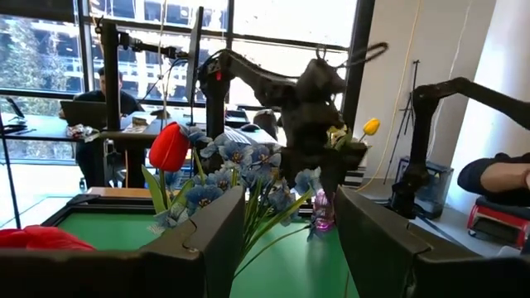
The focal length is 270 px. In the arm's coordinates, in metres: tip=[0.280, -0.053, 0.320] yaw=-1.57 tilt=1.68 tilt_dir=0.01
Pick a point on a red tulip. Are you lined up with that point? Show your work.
Red tulip: pixel (168, 152)
Going straight down, the gripper lands: below the image
Offset right in the image ≈ -0.100 m
Offset up in the image ≈ 0.137 m
Image right, in the arm's axes = (cos(yaw), sin(yaw)) = (cos(-1.57), sin(-1.57)) = (0.001, -1.000)
Image up, in the arm's axes = (-sin(yaw), cos(yaw)) = (1.000, 0.001)
Move = offset right · image right + offset up · image up = -0.100 · (0.001, -1.000) + 0.137 · (1.000, 0.001) = (0.137, 0.100) m
New position = tip + move = (0.280, -0.053) + (0.137, 0.100) = (0.417, 0.047) m
Length of the move = √(0.137² + 0.100²) = 0.170 m
Lined up (within 0.02 m)? 0.170 ≥ 0.02, so no
